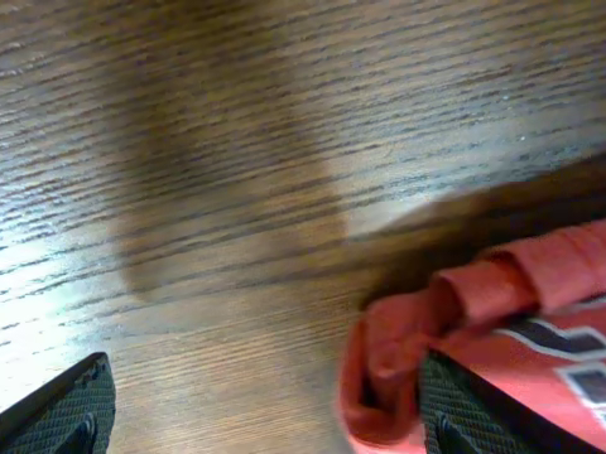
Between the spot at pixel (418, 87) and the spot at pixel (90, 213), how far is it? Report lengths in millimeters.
Somewhere around 71 millimeters.
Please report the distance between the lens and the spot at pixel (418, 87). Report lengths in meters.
Maybe 0.082 meters.
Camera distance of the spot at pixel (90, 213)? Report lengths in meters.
I'd estimate 0.082 meters.
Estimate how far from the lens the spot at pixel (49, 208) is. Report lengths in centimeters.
7.9 centimeters, roughly.
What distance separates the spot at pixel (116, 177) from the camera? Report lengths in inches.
Depth: 3.1 inches.
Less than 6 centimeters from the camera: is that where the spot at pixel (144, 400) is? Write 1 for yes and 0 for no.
0
